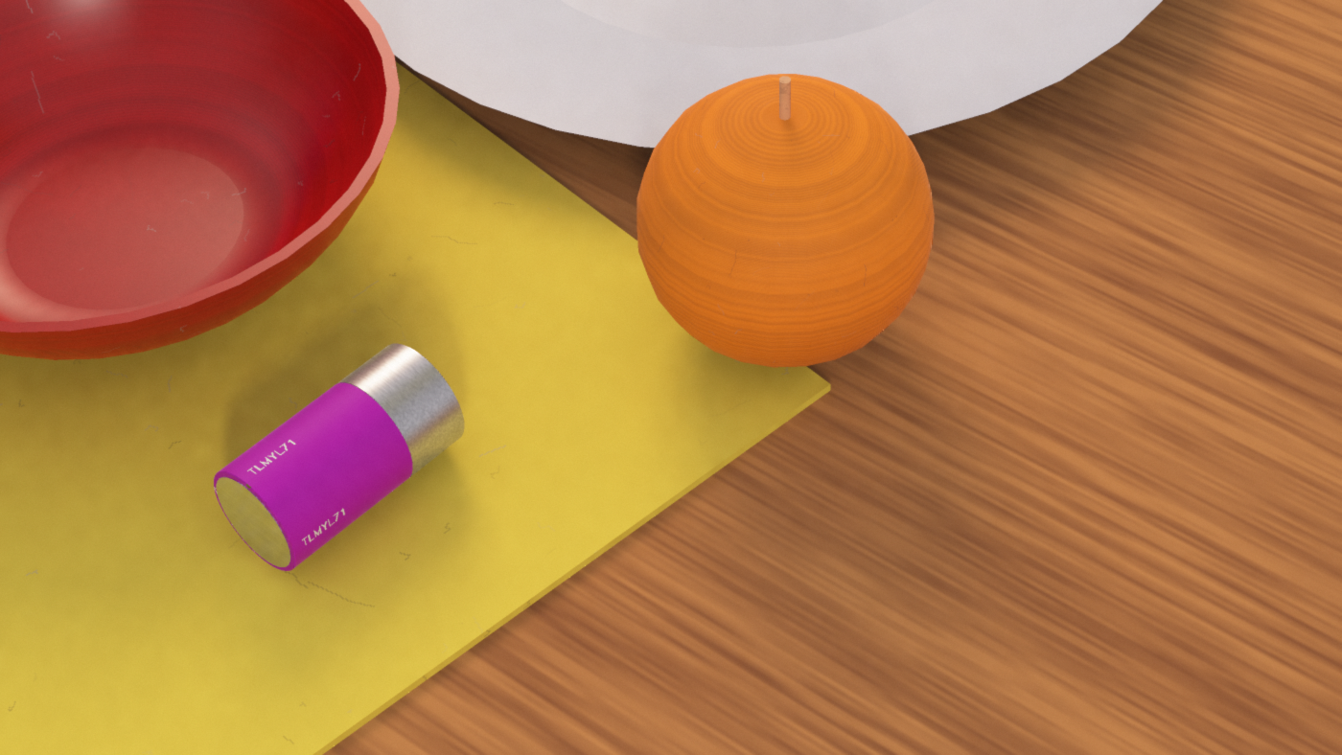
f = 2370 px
The photo places the battery at <339, 456> at a depth of 499 mm.
The battery at <339, 456> lies at a distance from point <679, 715> of about 90 mm.
Looking at point <922, 145> and point <679, 715>, what sits nearer the lens is point <679, 715>.
From the look of it, point <1320, 31> is 625 mm from the camera.
The segment joining point <823, 106> and point <1320, 31> has a length of 180 mm.
Measured from the camera, point <1335, 400> is 535 mm away.
In camera coordinates, point <823, 106> has a depth of 514 mm.
